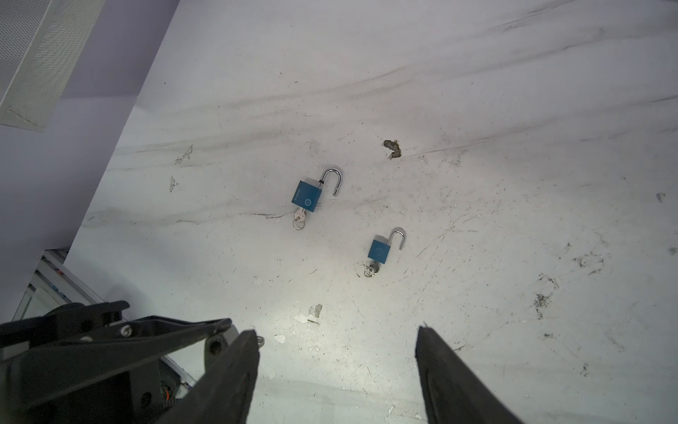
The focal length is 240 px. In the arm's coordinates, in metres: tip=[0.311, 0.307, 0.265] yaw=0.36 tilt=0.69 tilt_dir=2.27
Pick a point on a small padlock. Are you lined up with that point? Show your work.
Small padlock: at (380, 249)
Where the gripper would land if lowered straight down: (379, 275)
Gap right in the image ≈ 0.002 m
Gap up in the image ≈ 0.033 m
Image right, in the arm's axes = (cos(yaw), sin(yaw)) = (cos(0.36), sin(0.36)) = (0.936, 0.352)
Image up, in the arm's axes = (-sin(yaw), cos(yaw)) = (-0.352, 0.936)
Move = gap right × image right + gap up × image up = 0.002 × (0.936, 0.352) + 0.033 × (-0.352, 0.936) = (-0.010, 0.032) m
Goal = tip + move = (0.311, 0.307) + (-0.010, 0.032) = (0.301, 0.339) m
Length of the move = √((-0.010)² + 0.032²) = 0.034 m
Lined up (within 0.02 m)? 0.034 ≥ 0.02, so no
